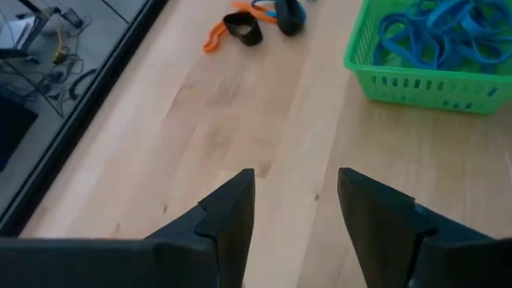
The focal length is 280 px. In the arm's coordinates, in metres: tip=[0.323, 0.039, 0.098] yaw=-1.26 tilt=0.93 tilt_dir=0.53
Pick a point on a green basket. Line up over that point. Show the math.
Green basket: pixel (466, 91)
Spot straight below the gripper: (326, 239)
Offset right in the picture: about 0.101 m
Offset up in the picture: about 0.075 m
Picture right, in the arm's axes = (cos(yaw), sin(yaw)) = (cos(-1.26), sin(-1.26)) = (0.306, -0.952)
Picture up, in the arm's axes = (-sin(yaw), cos(yaw)) = (0.952, 0.306)
Move = offset right * picture right + offset up * picture up = 0.101 * (0.306, -0.952) + 0.075 * (0.952, 0.306) = (0.102, -0.073) m
Goal = tip + move = (0.323, 0.039) + (0.102, -0.073) = (0.425, -0.034) m
Length of the move = sqrt(0.102^2 + (-0.073)^2) = 0.125 m
Lined up already (within 0.02 m)? 0.125 >= 0.02, so no
